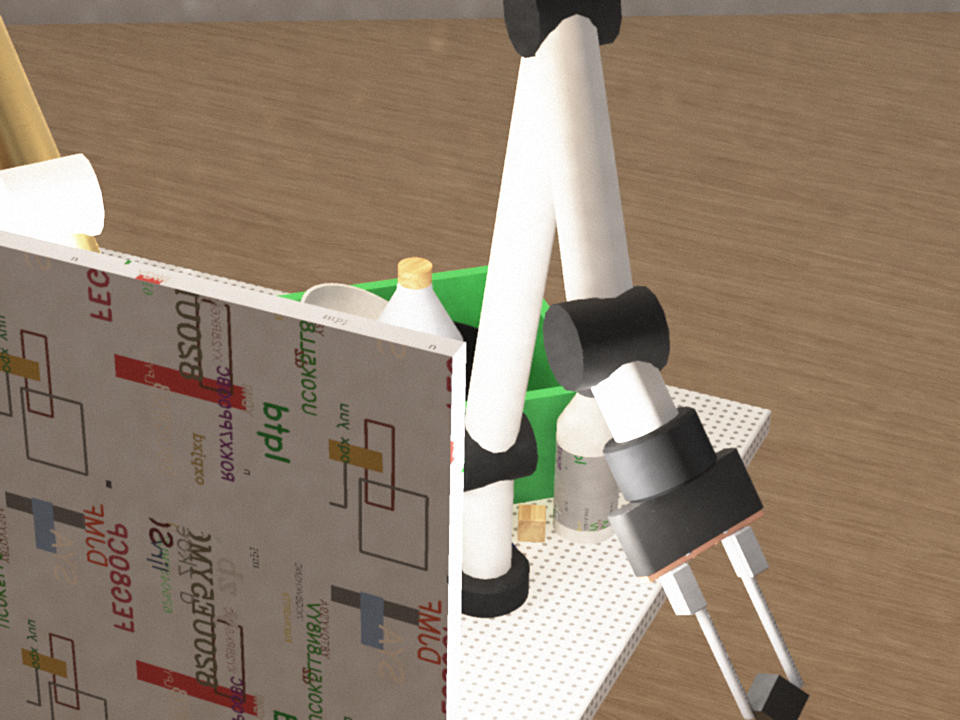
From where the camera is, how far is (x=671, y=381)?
407.9cm

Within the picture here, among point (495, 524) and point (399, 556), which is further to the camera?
point (495, 524)

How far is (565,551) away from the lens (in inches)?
88.68

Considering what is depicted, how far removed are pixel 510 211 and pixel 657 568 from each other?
0.37 m

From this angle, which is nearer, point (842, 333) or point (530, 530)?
point (530, 530)

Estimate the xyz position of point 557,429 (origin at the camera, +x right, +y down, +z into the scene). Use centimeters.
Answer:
(7.3, 6.6, 222.6)

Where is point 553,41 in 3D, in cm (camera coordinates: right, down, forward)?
(5.4, -23.6, 174.9)

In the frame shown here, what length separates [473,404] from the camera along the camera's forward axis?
2054 millimetres

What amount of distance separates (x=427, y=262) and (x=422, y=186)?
2608mm

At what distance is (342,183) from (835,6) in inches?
55.94

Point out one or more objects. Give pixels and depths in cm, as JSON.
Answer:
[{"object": "bottle", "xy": [583, 473], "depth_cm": 222.1}]

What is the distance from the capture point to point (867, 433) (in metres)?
3.95

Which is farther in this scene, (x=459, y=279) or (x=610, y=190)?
(x=459, y=279)

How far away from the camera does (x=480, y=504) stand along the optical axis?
6.931ft

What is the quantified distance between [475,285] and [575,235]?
31.15 inches

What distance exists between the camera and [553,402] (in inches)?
89.35

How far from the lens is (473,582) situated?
2150mm

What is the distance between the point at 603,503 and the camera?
7.357 feet
